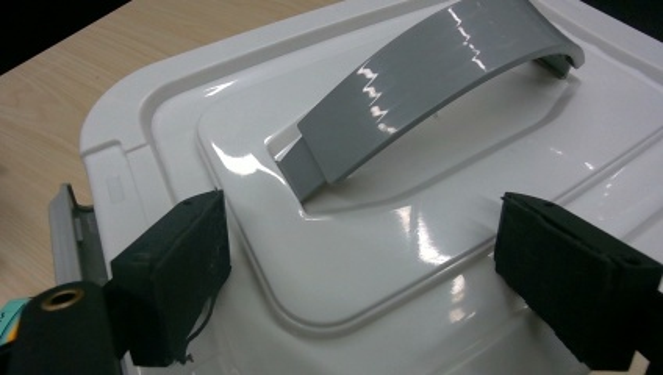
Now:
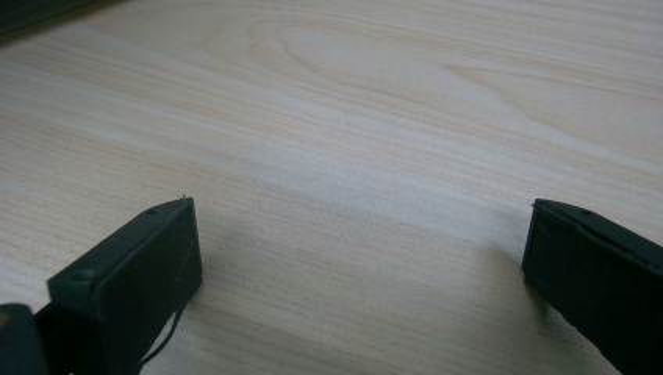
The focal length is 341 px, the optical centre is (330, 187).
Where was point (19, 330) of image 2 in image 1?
on the gripper
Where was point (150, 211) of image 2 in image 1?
on the gripper
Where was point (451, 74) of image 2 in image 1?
out of view
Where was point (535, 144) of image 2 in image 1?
out of view
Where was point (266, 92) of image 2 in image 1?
out of view
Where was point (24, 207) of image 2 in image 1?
out of view
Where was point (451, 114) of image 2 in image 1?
out of view
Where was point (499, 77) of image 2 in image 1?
out of view
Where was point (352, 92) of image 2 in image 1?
out of view
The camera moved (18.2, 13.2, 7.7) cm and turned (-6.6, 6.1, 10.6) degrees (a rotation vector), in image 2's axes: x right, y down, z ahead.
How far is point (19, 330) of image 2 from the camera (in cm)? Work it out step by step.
Same point in image 1: it moves with the camera, so can't triangulate
Depth ≈ 4.6 cm
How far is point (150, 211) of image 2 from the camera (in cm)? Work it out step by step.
Same point in image 1: it moves with the camera, so can't triangulate
Depth ≈ 7.3 cm
